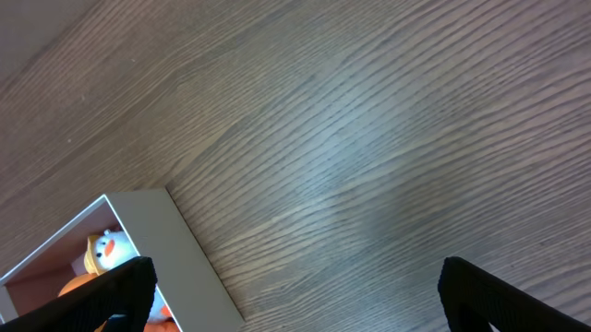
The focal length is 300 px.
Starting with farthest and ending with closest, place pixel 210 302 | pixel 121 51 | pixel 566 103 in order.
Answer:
pixel 121 51, pixel 210 302, pixel 566 103

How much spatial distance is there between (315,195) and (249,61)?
0.17 metres

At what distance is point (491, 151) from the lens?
0.29 meters

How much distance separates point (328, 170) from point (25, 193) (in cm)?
45.0

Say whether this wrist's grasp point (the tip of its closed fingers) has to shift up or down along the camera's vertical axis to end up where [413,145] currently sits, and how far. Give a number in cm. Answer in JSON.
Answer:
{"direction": "up", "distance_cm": 5.5}

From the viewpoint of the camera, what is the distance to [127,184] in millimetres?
393

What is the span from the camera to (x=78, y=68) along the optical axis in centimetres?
41.6

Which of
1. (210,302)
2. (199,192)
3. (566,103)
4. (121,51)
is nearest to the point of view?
(566,103)

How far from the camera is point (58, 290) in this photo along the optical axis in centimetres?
37.3

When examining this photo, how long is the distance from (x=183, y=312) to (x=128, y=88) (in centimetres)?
28.8

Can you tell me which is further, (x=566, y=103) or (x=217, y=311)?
(x=217, y=311)

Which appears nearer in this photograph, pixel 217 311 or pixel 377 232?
pixel 377 232

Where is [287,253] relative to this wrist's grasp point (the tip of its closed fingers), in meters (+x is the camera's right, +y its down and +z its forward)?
(-0.006, 0.065, 0.243)

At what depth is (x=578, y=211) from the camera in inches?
10.65

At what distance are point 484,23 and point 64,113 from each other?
53.3cm

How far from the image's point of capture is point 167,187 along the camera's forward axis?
0.38 m

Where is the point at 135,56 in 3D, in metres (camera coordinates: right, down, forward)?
(-0.208, -0.143, 0.392)

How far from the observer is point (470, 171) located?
0.29m

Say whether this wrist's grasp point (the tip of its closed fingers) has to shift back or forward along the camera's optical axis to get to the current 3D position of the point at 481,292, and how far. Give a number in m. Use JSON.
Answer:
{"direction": "back", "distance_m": 0.021}

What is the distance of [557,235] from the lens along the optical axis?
0.27m

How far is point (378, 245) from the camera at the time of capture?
0.31m

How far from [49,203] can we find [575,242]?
62.8 centimetres

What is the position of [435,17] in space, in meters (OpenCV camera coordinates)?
(0.145, -0.150, 0.301)

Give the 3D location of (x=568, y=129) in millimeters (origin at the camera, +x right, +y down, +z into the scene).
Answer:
(253, -32, 273)

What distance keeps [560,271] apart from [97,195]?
1.751ft

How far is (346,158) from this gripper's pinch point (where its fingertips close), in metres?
0.24

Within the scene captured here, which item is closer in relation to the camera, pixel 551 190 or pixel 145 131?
pixel 551 190
